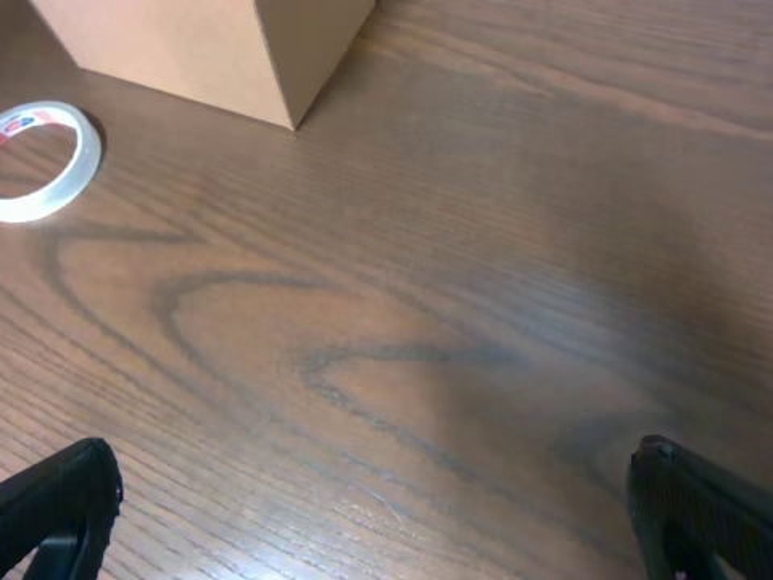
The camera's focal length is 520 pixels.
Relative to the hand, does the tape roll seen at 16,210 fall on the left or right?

left

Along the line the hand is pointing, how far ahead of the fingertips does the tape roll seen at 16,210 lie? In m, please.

approximately 0.248 metres

